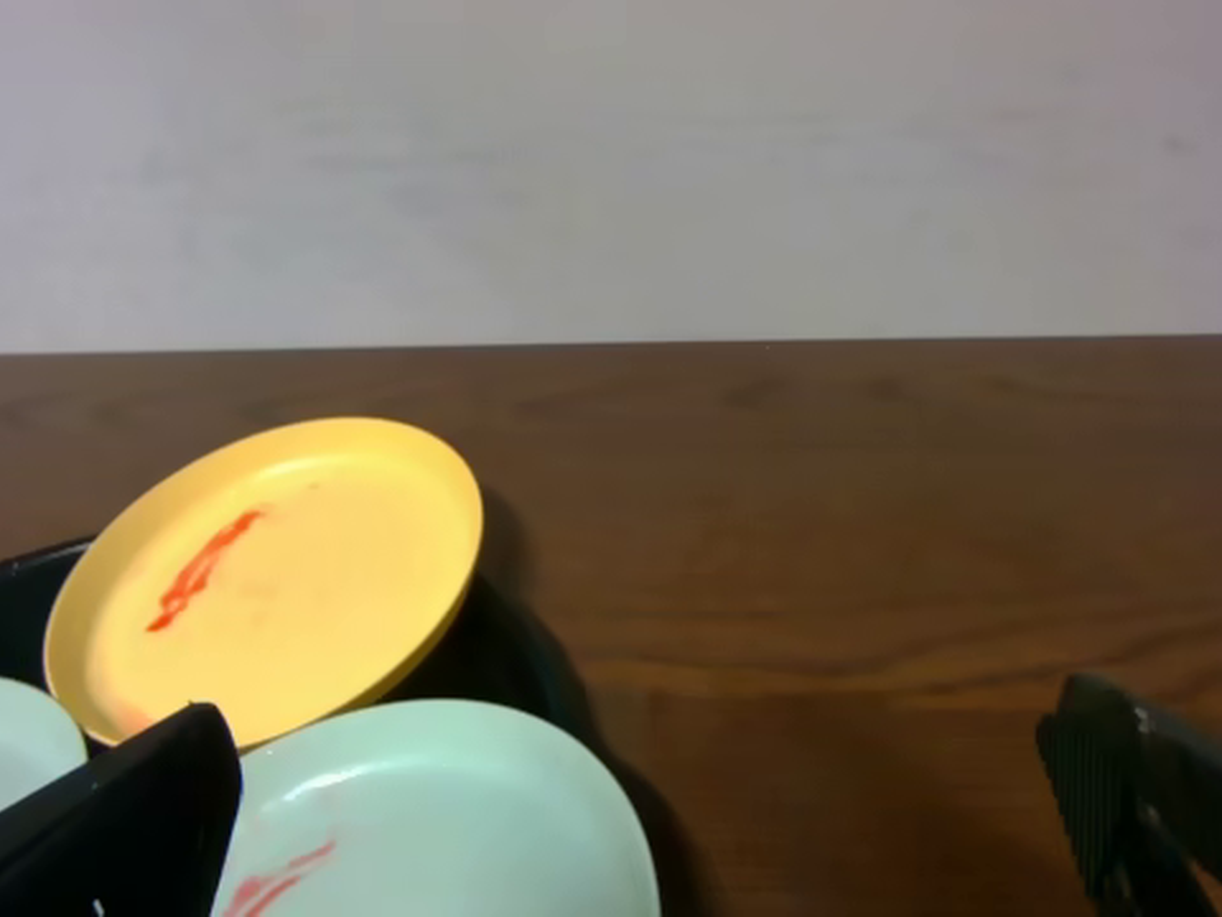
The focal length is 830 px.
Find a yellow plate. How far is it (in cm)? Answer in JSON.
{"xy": [271, 574], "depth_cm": 36.0}
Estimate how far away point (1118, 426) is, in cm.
47.4
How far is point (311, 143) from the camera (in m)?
0.558
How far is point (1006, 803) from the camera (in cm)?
27.1
